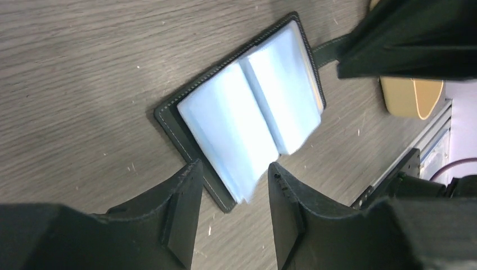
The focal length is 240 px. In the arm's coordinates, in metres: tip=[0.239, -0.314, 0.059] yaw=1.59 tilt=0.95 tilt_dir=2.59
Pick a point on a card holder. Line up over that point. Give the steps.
Card holder: pixel (169, 119)
Where the gripper would land: (207, 157)
Offset right in the image ≈ -0.026 m
Offset up in the image ≈ 0.028 m
Image right, in the arm's axes = (cos(yaw), sin(yaw)) = (cos(1.59), sin(1.59)) = (-0.019, 1.000)
Image up, in the arm's axes = (-sin(yaw), cos(yaw)) = (-1.000, -0.019)
Move = offset right · image right + offset up · image up = -0.026 · (-0.019, 1.000) + 0.028 · (-1.000, -0.019) = (-0.028, -0.027) m
New position = tip + move = (0.239, -0.314) + (-0.028, -0.027) = (0.211, -0.341) m
Distance to move = √((-0.028)² + (-0.027)²) = 0.039 m
Already lined up (within 0.02 m)? 0.039 ≥ 0.02, so no
